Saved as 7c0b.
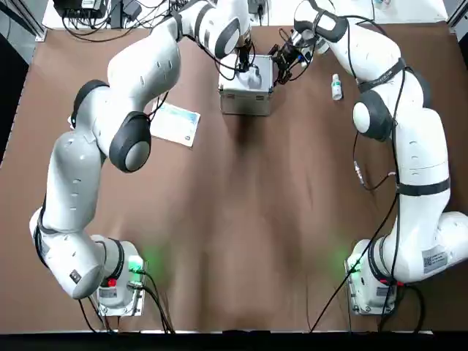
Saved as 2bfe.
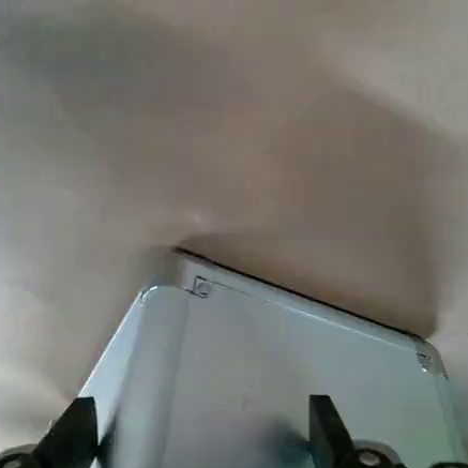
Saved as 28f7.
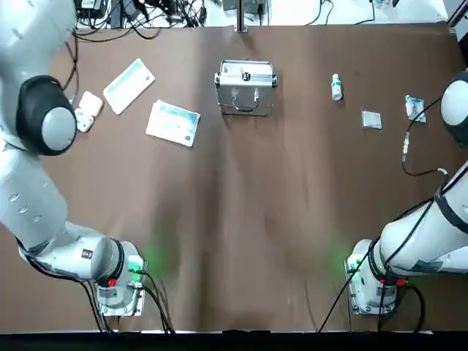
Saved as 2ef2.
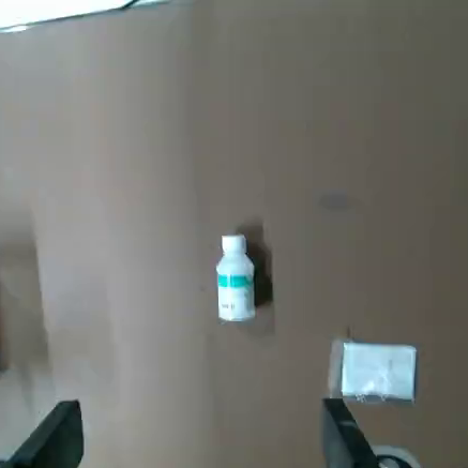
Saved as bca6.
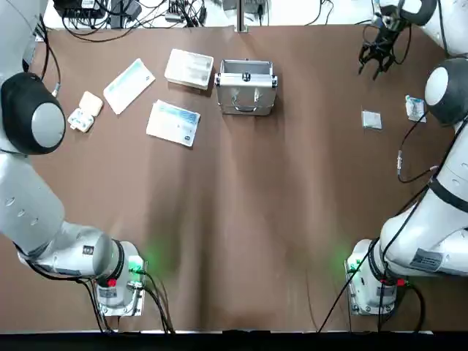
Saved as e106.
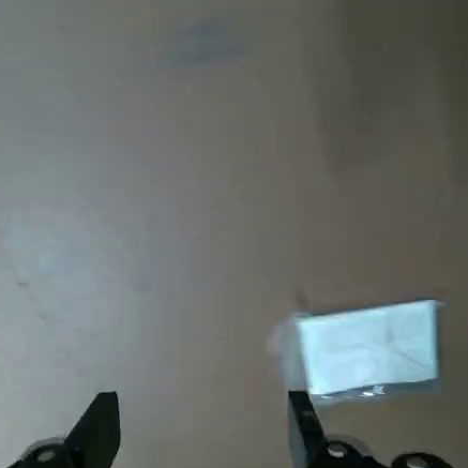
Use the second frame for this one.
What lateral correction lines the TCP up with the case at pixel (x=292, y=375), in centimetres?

Taken left-right from the claw, the case at pixel (x=292, y=375) is located 3 cm right.

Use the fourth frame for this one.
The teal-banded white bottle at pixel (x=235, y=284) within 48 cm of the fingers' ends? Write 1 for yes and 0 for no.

1

